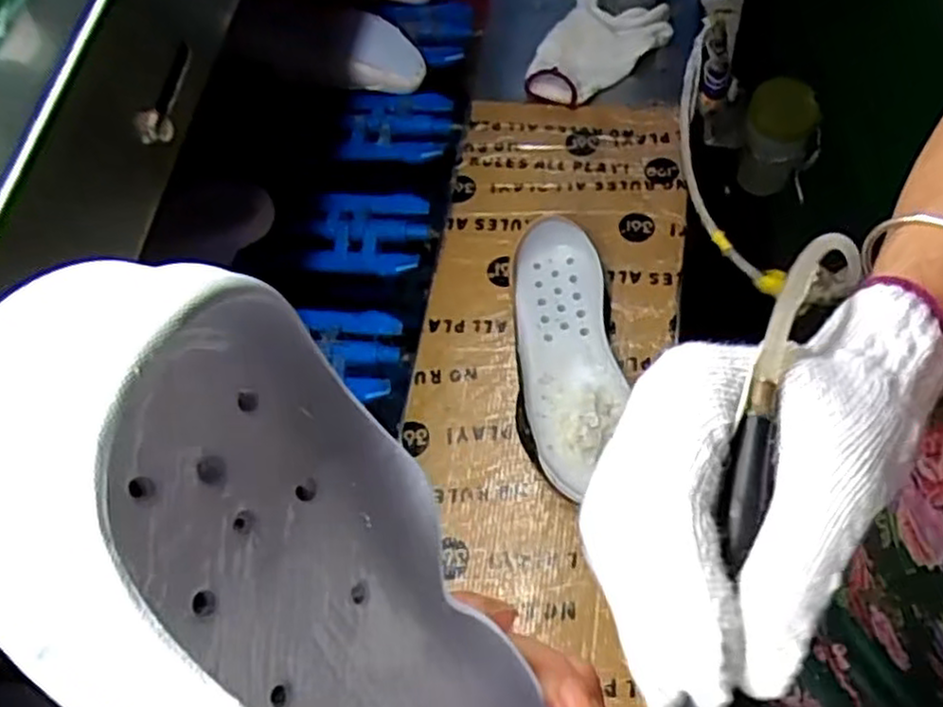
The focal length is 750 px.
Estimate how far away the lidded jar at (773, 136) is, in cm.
83.9
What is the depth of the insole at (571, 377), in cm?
64.1
